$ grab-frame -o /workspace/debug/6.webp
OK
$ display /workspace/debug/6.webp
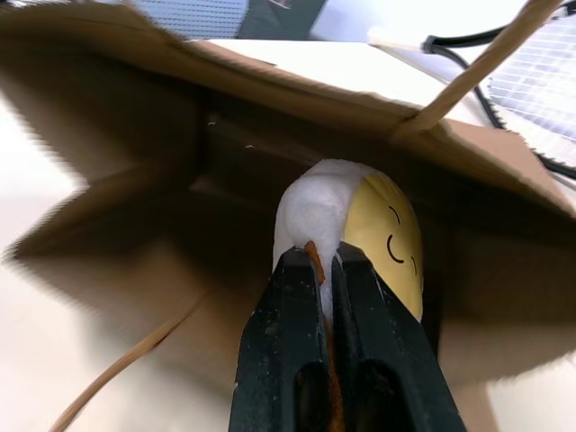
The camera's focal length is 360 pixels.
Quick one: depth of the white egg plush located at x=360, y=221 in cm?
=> 10.3cm
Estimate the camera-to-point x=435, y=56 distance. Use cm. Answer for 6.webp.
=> 53.9cm
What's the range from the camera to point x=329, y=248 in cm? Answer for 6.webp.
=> 8.6cm
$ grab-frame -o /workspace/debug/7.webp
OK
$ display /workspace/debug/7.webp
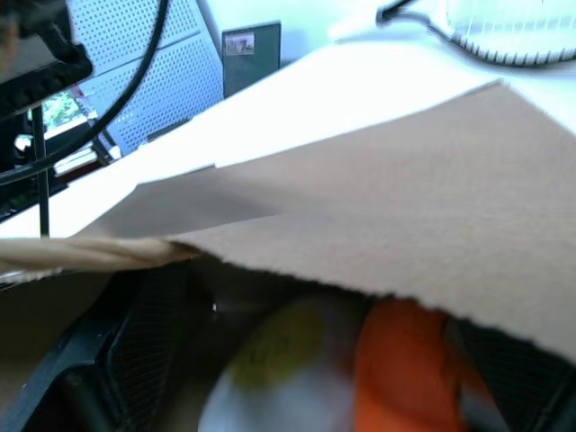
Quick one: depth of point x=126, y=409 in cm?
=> 6.4cm
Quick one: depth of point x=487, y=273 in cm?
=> 7.3cm
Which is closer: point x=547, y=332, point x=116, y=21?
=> Point x=547, y=332
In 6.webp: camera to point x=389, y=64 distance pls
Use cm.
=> 57.9cm
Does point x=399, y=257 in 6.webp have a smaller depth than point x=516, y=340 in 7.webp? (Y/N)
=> N
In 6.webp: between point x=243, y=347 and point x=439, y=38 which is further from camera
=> Point x=439, y=38
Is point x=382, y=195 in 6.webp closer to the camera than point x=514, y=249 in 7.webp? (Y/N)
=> N
